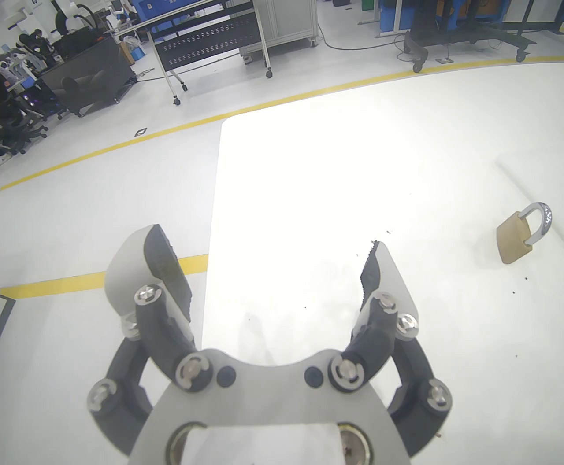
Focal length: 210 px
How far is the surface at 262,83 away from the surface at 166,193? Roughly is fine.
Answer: Somewhere around 1.7 m.
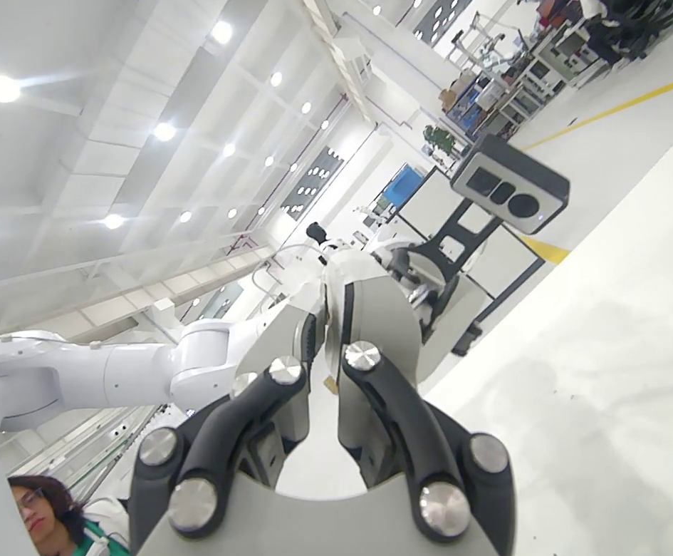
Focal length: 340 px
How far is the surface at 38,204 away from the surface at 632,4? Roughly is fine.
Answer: Somewhere around 6.4 m.
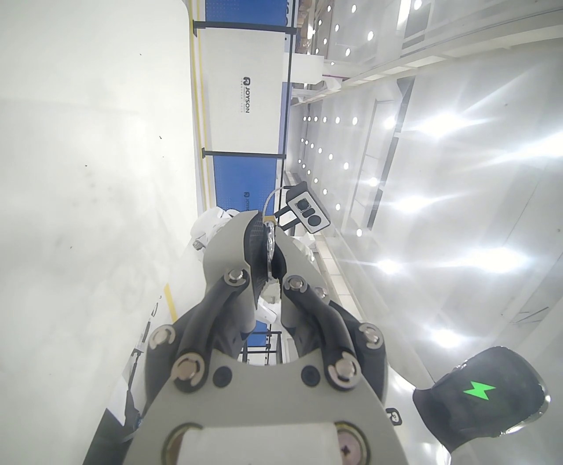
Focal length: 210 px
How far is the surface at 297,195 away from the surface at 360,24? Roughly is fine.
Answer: Somewhere around 7.6 m.
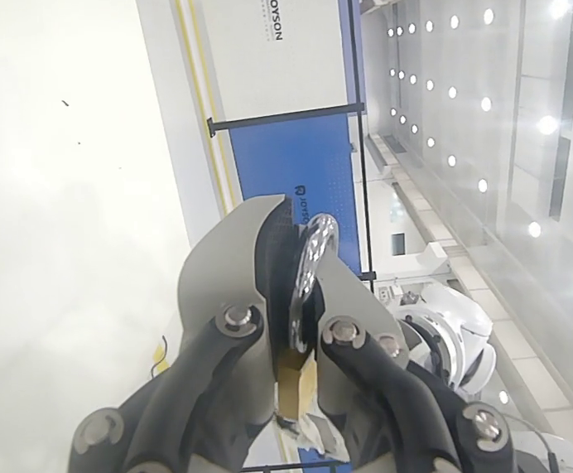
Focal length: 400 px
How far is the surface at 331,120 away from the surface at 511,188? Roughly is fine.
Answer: Somewhere around 4.0 m.
